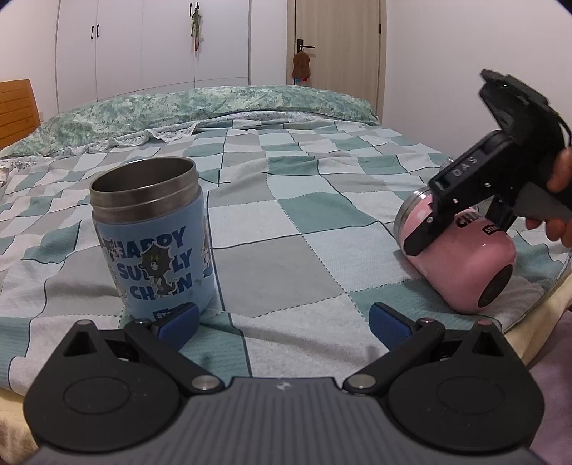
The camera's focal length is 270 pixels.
- camera to point 290,348 distance pls
Report lengths in cm. Round it. Spell it out.
- seventeen centimetres
- Which is more close to camera, point 211,299 or point 136,325?
- point 136,325
- Camera-to-point 186,114 range? Report lengths in cm. Round it. Spell it out.
- eighty-five centimetres
- Give me the range from the camera to point 327,171. Report lengths in cm. Round it. Spell it out.
- forty-nine centimetres
